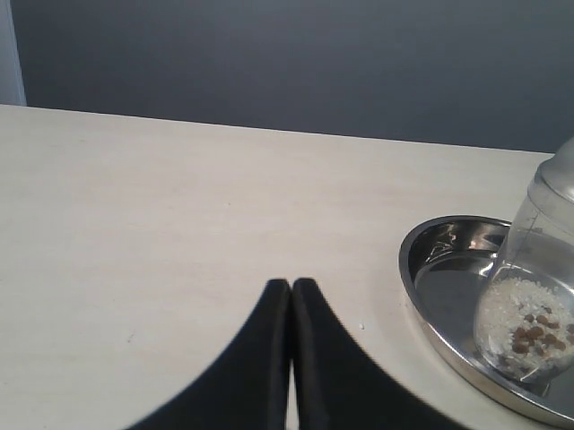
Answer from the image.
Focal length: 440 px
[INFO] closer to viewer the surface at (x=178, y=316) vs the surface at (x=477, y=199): The surface at (x=178, y=316)
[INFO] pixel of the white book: White book not found
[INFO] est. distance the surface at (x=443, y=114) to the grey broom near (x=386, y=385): Not found
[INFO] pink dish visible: No
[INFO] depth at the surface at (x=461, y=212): 22.5 in
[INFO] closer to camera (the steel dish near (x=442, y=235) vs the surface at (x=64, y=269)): The surface at (x=64, y=269)
